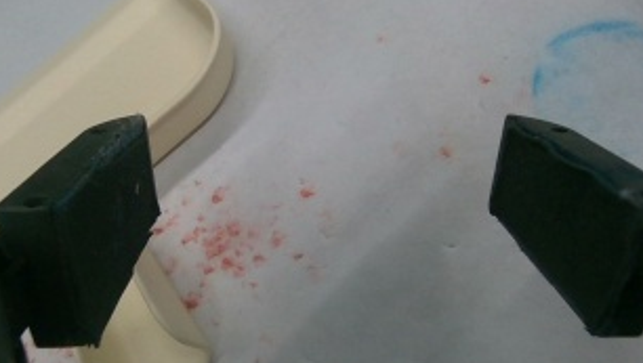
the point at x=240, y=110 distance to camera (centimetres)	17.3
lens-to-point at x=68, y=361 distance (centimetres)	14.6
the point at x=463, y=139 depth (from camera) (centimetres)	14.4
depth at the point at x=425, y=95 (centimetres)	15.4
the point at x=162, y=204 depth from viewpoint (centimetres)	16.4
